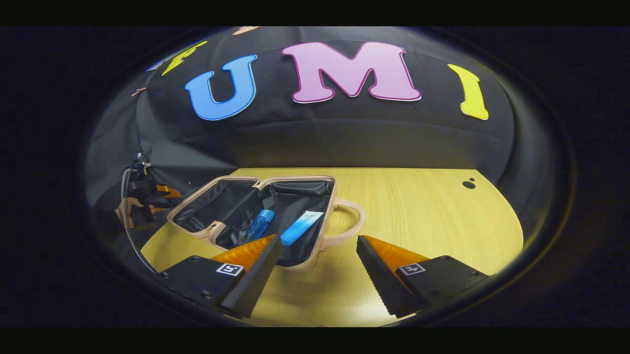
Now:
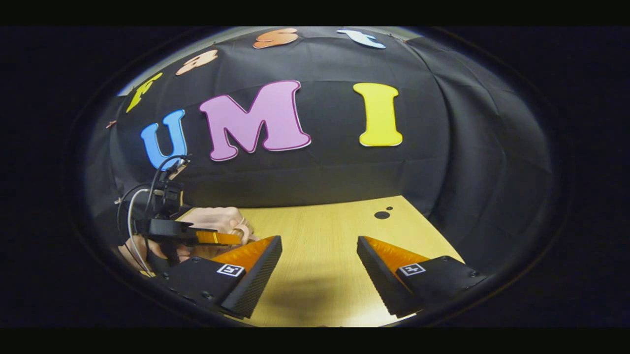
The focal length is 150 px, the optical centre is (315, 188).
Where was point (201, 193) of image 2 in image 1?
[257, 148]
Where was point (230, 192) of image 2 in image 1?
[304, 144]
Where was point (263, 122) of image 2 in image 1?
[370, 70]
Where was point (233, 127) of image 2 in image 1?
[332, 69]
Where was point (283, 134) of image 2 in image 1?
[393, 85]
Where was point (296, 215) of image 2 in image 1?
[385, 176]
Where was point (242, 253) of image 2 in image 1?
on the gripper
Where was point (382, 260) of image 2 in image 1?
on the gripper
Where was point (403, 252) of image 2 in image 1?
on the gripper
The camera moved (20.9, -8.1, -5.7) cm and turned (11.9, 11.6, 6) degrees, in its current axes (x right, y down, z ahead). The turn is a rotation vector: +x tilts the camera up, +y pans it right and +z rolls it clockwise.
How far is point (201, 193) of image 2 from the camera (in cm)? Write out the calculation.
In image 1: (257, 148)
Lens distortion: too large to triangulate
Depth ≈ 55.2 cm
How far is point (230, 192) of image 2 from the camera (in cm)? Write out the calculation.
In image 1: (304, 144)
Lens distortion: too large to triangulate
Depth ≈ 55.5 cm
